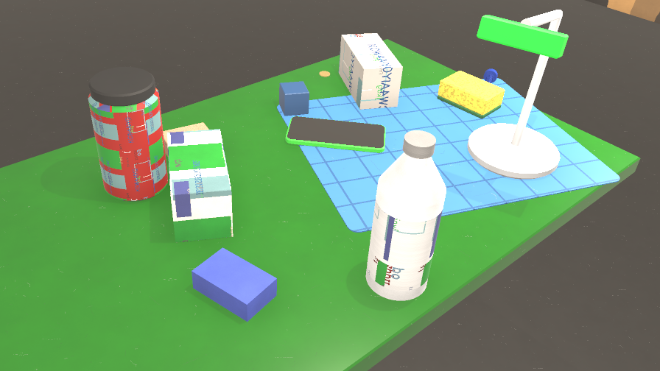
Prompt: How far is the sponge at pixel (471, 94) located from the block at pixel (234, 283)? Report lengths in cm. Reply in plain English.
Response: About 53.2 cm apart.

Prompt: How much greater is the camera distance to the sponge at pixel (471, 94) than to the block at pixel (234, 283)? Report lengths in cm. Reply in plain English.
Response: Looks like 35.0 cm.

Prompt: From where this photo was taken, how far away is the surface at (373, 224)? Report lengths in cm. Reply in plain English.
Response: Approximately 65.9 cm.

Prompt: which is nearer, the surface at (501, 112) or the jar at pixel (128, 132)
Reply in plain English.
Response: The jar at pixel (128, 132).

